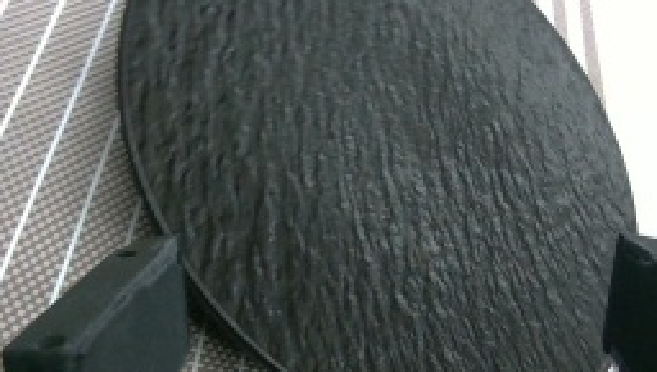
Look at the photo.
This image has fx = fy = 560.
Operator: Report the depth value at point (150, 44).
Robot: The camera is 0.158 meters from point (150, 44).
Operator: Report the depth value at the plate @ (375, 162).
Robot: The camera is 0.194 meters from the plate @ (375, 162).
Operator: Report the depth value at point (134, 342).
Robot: The camera is 0.073 meters from point (134, 342).
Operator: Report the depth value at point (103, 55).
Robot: The camera is 0.174 meters from point (103, 55).
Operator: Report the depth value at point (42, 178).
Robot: The camera is 0.149 meters from point (42, 178).
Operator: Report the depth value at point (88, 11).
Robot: The camera is 0.177 meters from point (88, 11).
